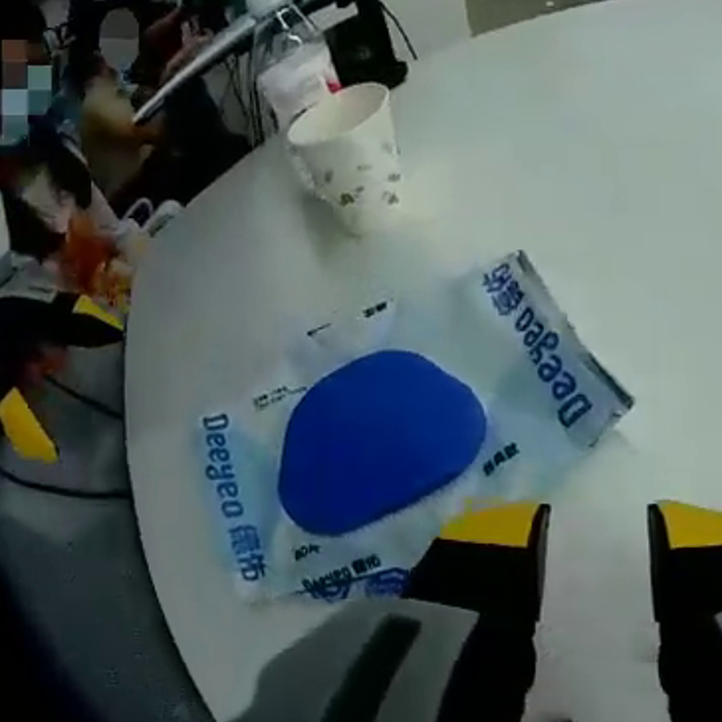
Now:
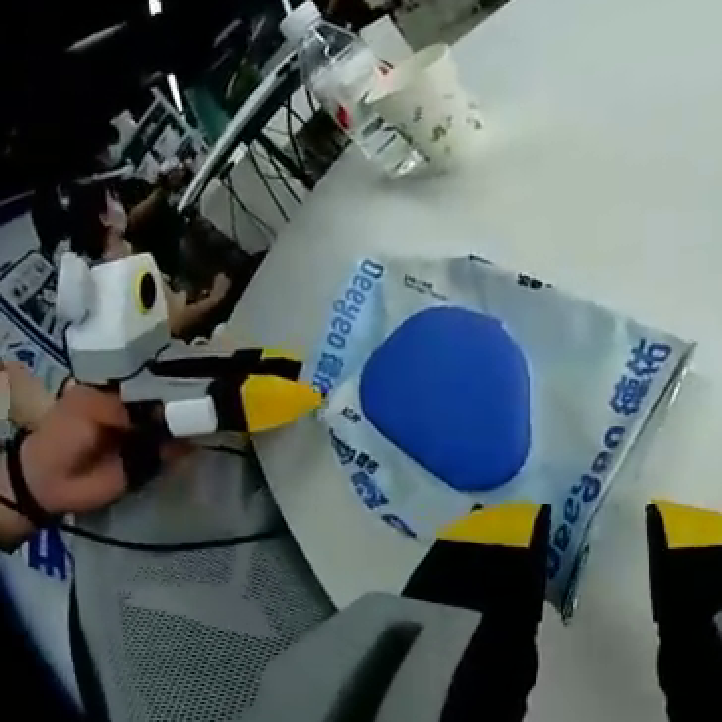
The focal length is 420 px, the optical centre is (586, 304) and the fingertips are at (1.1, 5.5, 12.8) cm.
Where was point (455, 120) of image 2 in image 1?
[366, 191]
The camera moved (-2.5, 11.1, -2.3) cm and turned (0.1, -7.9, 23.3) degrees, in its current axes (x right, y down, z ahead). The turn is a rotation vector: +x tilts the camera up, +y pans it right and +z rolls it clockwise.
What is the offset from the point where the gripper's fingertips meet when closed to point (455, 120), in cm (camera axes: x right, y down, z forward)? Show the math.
In image 1: (366, 191)
Lens distortion: too large to triangulate
Depth ≈ 25.9 cm
Right of the camera ≈ -9.1 cm
Down from the camera ≈ -12.7 cm
From the fingertips = (right, down, depth) − fingertips = (-9.1, -12.7, 25.9) − (1.1, 5.5, 12.8) = (-10.2, -18.2, 13.1) cm
Between the fingers? no
